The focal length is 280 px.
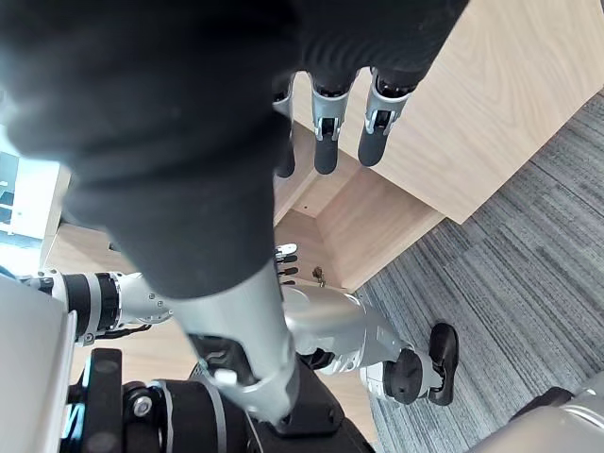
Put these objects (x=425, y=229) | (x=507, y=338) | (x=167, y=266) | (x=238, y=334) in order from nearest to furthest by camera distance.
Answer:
(x=167, y=266), (x=238, y=334), (x=507, y=338), (x=425, y=229)

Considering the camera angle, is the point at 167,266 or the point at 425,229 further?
the point at 425,229

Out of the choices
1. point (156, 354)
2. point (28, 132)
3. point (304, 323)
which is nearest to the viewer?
point (28, 132)

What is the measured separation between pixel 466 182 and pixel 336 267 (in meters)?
0.493

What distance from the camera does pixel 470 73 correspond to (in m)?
0.523

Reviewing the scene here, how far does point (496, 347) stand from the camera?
2.135 ft

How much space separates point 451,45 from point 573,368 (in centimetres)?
64.1

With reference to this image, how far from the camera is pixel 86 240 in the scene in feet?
1.868

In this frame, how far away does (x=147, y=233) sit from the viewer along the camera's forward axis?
2.39 inches

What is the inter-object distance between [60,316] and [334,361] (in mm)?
292

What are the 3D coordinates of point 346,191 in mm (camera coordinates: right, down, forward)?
(207, -178, 1105)

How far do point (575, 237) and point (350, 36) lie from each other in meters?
0.794

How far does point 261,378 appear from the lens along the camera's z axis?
11.8 centimetres

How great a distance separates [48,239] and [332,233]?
837mm

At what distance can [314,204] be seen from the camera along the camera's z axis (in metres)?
1.176

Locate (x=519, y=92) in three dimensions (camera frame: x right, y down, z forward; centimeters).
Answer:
(45.9, -29.2, 57.5)

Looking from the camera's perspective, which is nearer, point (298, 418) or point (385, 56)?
point (385, 56)

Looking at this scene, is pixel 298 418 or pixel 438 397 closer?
pixel 298 418

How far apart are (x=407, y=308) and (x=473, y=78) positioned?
0.602 m

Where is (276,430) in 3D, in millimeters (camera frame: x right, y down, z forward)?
(-9, 100, 148)

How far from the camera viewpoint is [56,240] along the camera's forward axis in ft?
1.758

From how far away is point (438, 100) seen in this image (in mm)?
547

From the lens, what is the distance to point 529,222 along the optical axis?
2.190 feet
